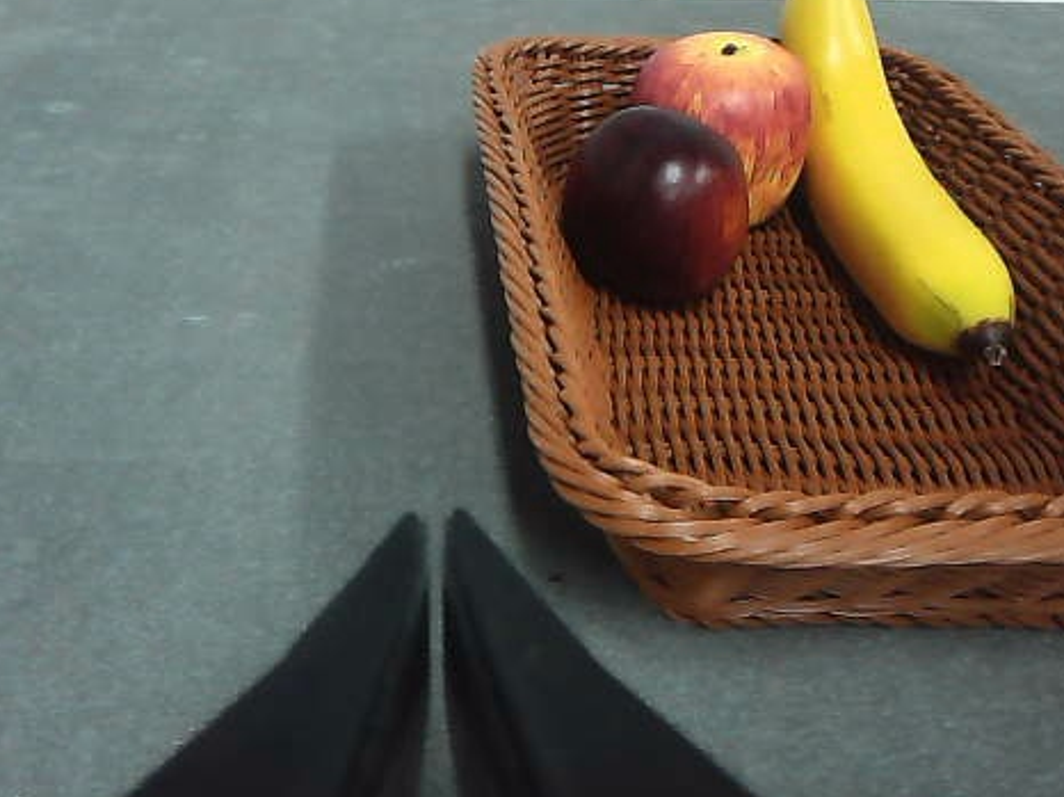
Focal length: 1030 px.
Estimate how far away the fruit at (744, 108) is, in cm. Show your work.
Actual size: about 6.7 cm
Edges: (679, 39), (800, 169)
Apparent size = sqrt((800 - 679)^2 + (169 - 39)^2) = 178 px
Distance from the camera = focal length * actual size / apparent size = 1030 * 6.7 / 178 = 38.8 cm
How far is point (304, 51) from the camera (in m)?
0.59
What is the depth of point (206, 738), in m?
0.08
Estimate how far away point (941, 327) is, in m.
0.32
